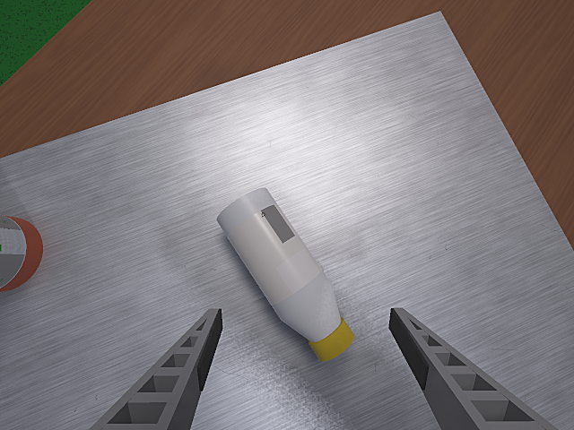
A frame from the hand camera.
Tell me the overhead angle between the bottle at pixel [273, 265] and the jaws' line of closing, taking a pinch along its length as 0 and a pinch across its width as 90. 56 deg
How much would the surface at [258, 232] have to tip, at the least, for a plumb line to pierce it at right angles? 3 deg
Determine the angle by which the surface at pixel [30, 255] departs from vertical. 0 deg
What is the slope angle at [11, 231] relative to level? 90 deg
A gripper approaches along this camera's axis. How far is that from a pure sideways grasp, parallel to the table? 80 deg
